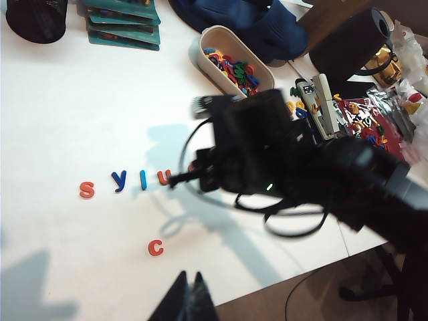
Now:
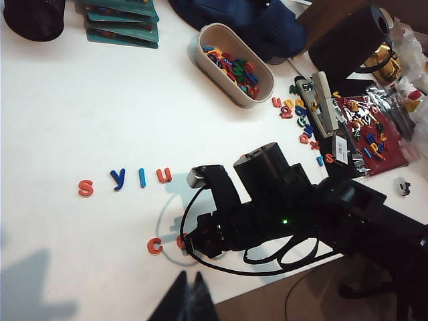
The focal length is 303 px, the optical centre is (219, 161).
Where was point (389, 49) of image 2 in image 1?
[390, 51]
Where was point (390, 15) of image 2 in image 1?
[391, 18]
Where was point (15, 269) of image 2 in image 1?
[16, 271]
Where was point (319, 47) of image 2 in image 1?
[320, 50]
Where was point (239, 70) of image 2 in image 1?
[240, 72]
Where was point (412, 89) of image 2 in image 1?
[413, 92]
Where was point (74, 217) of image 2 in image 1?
[75, 218]
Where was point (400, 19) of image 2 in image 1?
[401, 21]
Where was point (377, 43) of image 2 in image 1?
[378, 45]
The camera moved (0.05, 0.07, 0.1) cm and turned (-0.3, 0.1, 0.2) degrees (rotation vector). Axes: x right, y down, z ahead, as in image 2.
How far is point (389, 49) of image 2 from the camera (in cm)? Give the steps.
Same point in image 1: (390, 51)
Lens distortion: small
With the camera's turn undone = (390, 51) rotated by (0.3, -0.1, -0.2) degrees = (389, 49)
Shift in x = 389 - 389 = 0 px, too small to triangulate
Depth ~ 90.6 cm
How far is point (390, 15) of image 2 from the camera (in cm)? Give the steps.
Same point in image 1: (391, 18)
Lens distortion: small
With the camera's turn undone = (391, 18) rotated by (0.3, -0.1, -0.2) degrees = (390, 16)
Shift in y = 16 - 15 = 1 px, too small to triangulate
Depth ~ 99.2 cm
